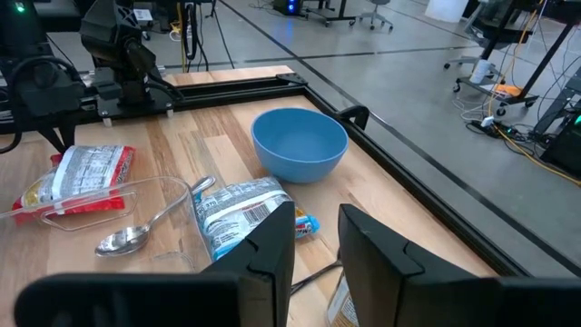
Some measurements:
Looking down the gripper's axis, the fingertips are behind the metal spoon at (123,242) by 0.185 m.
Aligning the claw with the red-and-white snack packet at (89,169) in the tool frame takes 0.279 m left and 0.086 m down.
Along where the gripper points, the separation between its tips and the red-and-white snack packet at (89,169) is 0.266 m.
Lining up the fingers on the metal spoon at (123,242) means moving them 0.201 m left and 0.143 m down.
